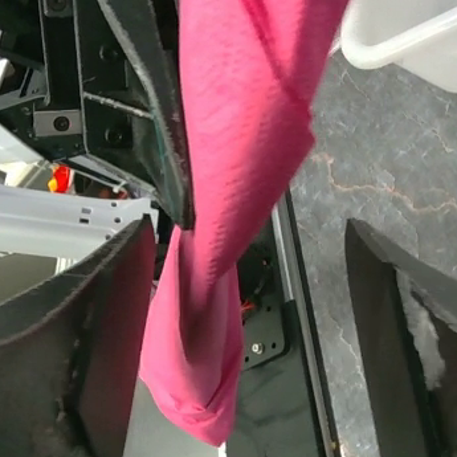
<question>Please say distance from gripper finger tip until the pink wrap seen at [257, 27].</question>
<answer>Something like 78 millimeters.</answer>
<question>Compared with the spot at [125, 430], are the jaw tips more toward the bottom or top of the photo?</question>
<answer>The jaw tips are nearer the top of the photo than the spot at [125, 430].</answer>
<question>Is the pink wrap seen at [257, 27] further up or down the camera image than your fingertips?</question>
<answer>In the camera image, the pink wrap seen at [257, 27] appears further up.</answer>
